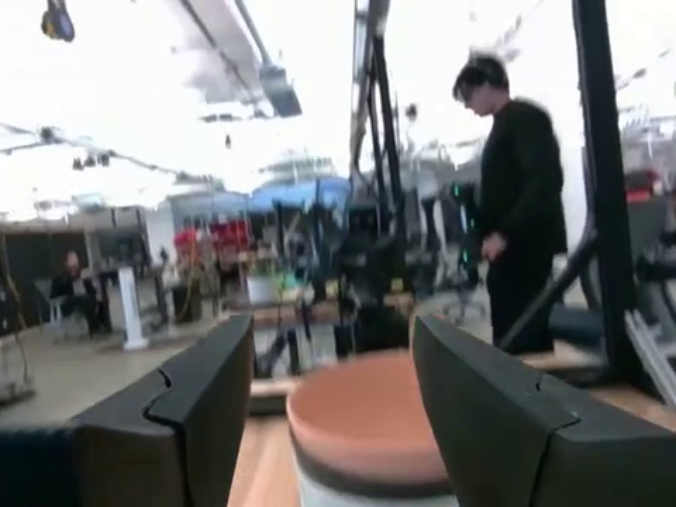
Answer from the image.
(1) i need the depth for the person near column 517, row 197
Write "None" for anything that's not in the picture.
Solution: ~5 ft.
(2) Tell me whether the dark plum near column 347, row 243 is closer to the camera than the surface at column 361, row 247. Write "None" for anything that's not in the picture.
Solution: None
